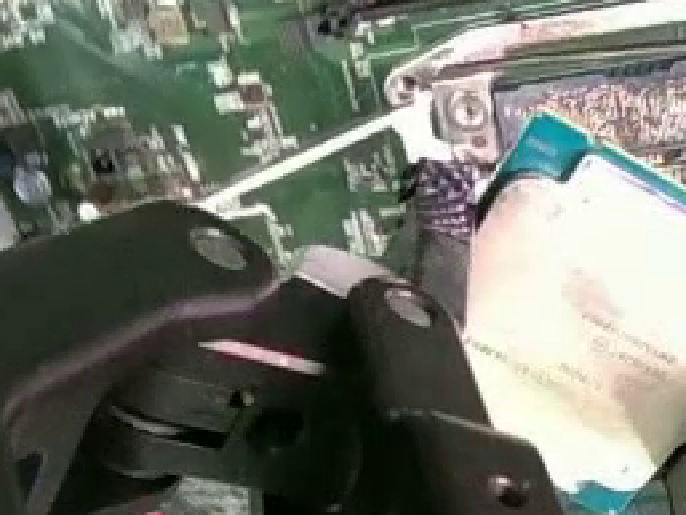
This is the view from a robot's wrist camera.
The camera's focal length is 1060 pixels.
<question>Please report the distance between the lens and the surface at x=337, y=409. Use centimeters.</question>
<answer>The distance from the camera to the surface at x=337, y=409 is 10.6cm.</answer>
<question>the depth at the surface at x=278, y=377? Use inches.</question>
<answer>Relative to the camera, the surface at x=278, y=377 sits at a depth of 4.1in.</answer>
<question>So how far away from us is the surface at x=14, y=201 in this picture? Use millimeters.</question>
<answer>The range from the camera to the surface at x=14, y=201 is 256mm.</answer>
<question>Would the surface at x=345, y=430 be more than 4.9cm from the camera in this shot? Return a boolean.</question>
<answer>true</answer>
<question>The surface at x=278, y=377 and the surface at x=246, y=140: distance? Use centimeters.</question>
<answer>distance from the surface at x=278, y=377 to the surface at x=246, y=140 is roughly 14.1cm</answer>
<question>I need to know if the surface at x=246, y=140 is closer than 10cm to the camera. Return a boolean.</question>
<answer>false</answer>
